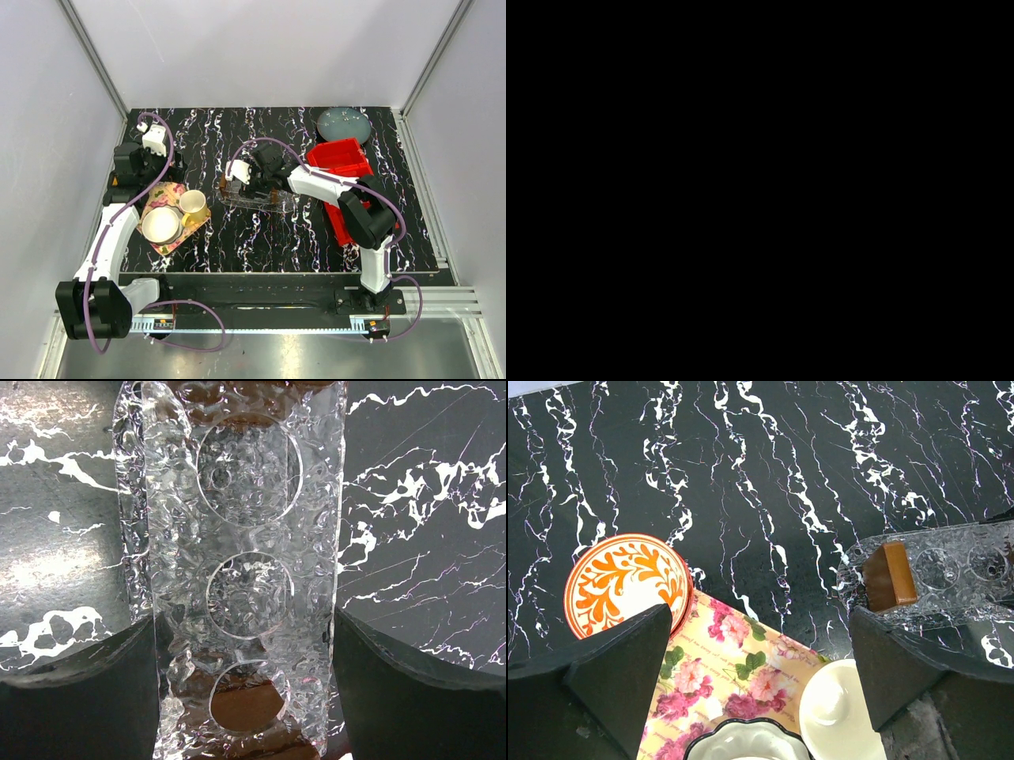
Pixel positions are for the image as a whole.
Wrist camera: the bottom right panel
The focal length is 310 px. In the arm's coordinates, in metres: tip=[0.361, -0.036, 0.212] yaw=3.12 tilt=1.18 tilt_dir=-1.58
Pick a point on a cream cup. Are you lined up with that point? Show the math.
Cream cup: pixel (833, 705)
Where the gripper would land if lowered straight down: (762, 646)
Error right in the image ≈ 0.064 m
Error up in the image ≈ -0.055 m
Image right, in the arm's axes = (cos(yaw), sin(yaw)) = (cos(3.12), sin(3.12)) = (-1.000, 0.022)
Image up, in the arm's axes = (-sin(yaw), cos(yaw)) = (-0.022, -1.000)
Move = error right * image right + error up * image up = 0.064 * (-1.000, 0.022) + (-0.055) * (-0.022, -1.000) = (-0.063, 0.056) m
Goal = tip + move = (0.361, -0.036) + (-0.063, 0.056) = (0.298, 0.020) m
Distance to move = sqrt((-0.063)^2 + 0.056^2) = 0.084 m
Lined up (within 0.02 m)? 0.084 >= 0.02, so no
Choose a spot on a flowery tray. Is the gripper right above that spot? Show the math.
Flowery tray: pixel (737, 657)
Where the gripper would land if lowered straight down: (762, 646)
Error right in the image ≈ -0.027 m
Error up in the image ≈ -0.012 m
Image right, in the arm's axes = (cos(yaw), sin(yaw)) = (cos(3.12), sin(3.12)) = (-1.000, 0.022)
Image up, in the arm's axes = (-sin(yaw), cos(yaw)) = (-0.022, -1.000)
Move = error right * image right + error up * image up = -0.027 * (-1.000, 0.022) + (-0.012) * (-0.022, -1.000) = (0.027, 0.011) m
Goal = tip + move = (0.361, -0.036) + (0.027, 0.011) = (0.388, -0.025) m
Distance to move = sqrt(0.027^2 + 0.011^2) = 0.029 m
Lined up (within 0.02 m)? 0.029 >= 0.02, so no
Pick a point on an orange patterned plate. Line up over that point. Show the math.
Orange patterned plate: pixel (626, 583)
Where the gripper would land if lowered straight down: (762, 646)
Error right in the image ≈ -0.144 m
Error up in the image ≈ 0.062 m
Image right, in the arm's axes = (cos(yaw), sin(yaw)) = (cos(3.12), sin(3.12)) = (-1.000, 0.022)
Image up, in the arm's axes = (-sin(yaw), cos(yaw)) = (-0.022, -1.000)
Move = error right * image right + error up * image up = -0.144 * (-1.000, 0.022) + 0.062 * (-0.022, -1.000) = (0.143, -0.065) m
Goal = tip + move = (0.361, -0.036) + (0.143, -0.065) = (0.504, -0.101) m
Distance to move = sqrt(0.143^2 + (-0.065)^2) = 0.157 m
Lined up before moving (within 0.02 m)? 0.157 >= 0.02, so no
